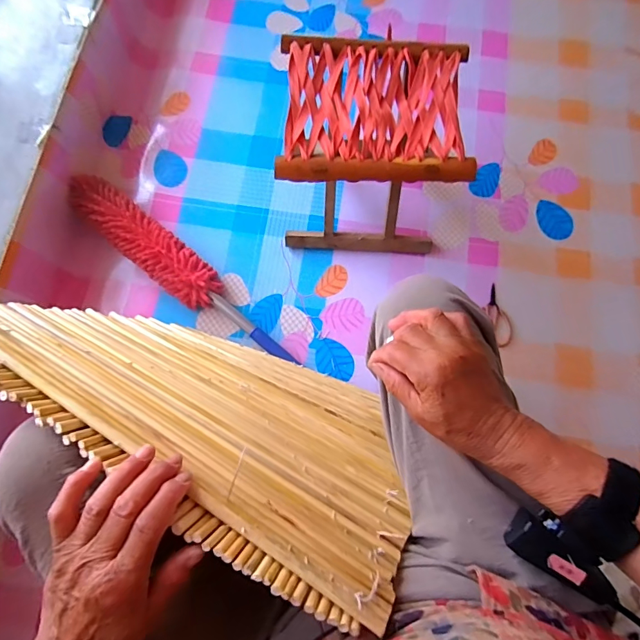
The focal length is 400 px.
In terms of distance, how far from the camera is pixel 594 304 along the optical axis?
28.50 inches

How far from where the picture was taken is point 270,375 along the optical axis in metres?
0.596

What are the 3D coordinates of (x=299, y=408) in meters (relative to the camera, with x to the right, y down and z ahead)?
(-0.026, 0.114, 0.518)

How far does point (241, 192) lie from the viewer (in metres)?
0.808

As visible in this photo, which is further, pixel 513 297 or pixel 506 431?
pixel 513 297

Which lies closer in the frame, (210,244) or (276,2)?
(210,244)

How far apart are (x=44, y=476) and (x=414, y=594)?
29.2 centimetres

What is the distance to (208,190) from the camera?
0.814 m

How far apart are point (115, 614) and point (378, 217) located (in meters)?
0.722

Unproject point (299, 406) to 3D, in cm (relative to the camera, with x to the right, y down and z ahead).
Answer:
(-2.7, 11.2, 52.3)

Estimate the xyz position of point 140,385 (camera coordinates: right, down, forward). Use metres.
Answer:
(-0.179, 0.065, 0.401)

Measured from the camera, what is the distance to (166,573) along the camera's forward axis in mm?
271

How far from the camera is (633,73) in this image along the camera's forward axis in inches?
33.71

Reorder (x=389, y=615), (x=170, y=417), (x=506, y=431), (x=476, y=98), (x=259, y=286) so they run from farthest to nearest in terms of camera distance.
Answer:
1. (x=476, y=98)
2. (x=259, y=286)
3. (x=170, y=417)
4. (x=506, y=431)
5. (x=389, y=615)

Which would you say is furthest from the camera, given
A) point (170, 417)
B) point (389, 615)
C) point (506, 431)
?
point (170, 417)

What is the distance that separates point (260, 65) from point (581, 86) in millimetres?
691

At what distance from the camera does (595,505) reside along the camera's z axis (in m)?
0.269

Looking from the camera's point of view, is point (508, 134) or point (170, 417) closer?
point (170, 417)

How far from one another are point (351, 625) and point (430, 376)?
0.579ft

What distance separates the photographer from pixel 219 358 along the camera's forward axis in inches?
22.76

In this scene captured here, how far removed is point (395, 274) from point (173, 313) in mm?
428

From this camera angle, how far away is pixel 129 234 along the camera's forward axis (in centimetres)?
72.0

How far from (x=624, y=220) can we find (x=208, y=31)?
3.127 feet
